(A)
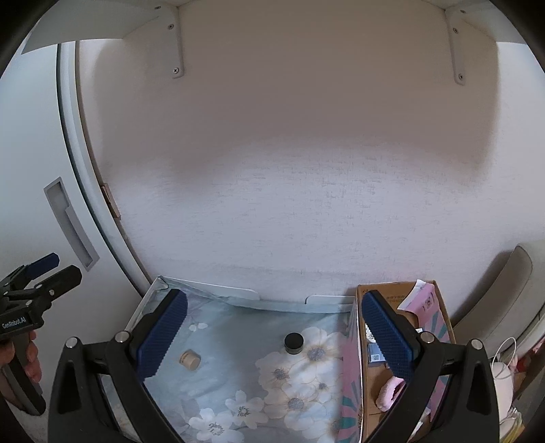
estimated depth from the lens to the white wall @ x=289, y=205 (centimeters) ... 29.0
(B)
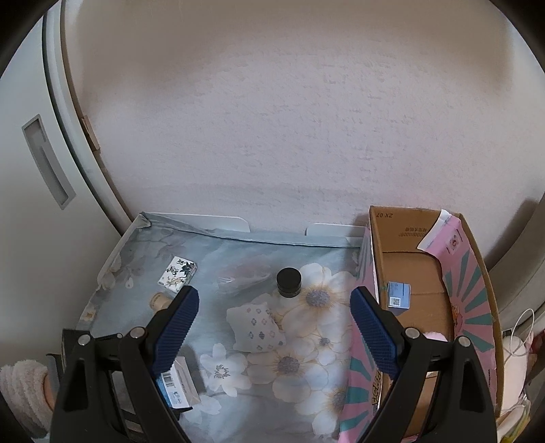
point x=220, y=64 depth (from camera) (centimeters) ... 17.6
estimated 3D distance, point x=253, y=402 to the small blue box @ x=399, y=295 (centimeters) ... 23.0
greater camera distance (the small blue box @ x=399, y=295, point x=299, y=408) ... small blue box @ x=399, y=295
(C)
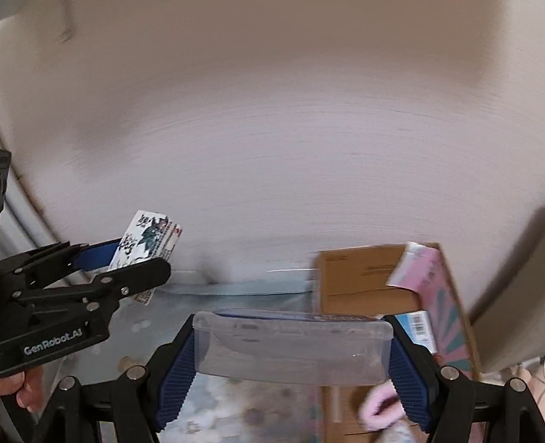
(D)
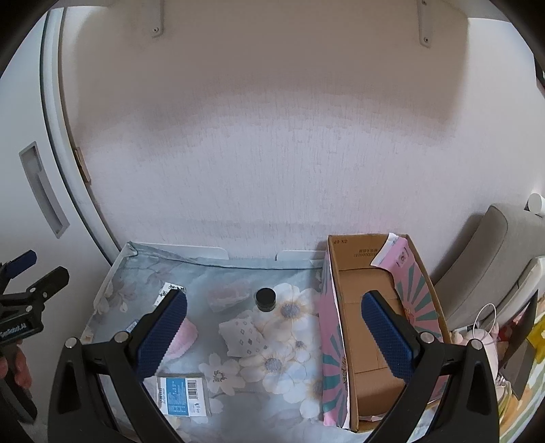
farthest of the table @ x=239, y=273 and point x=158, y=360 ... table @ x=239, y=273
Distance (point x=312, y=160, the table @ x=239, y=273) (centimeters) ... 25.5
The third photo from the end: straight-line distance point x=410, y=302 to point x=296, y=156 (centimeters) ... 26.7
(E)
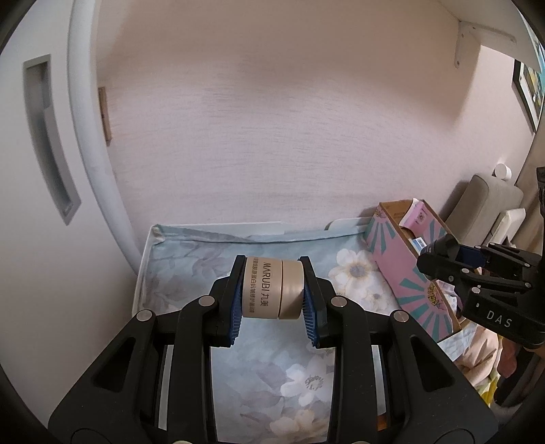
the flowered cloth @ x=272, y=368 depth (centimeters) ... 26.5
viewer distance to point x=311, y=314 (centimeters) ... 8.2
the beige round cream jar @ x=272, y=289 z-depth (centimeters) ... 9.9
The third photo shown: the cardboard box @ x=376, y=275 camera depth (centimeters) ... 35.3
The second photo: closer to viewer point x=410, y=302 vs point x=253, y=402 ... point x=253, y=402
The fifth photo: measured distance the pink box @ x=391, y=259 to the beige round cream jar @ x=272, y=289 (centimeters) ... 38.8
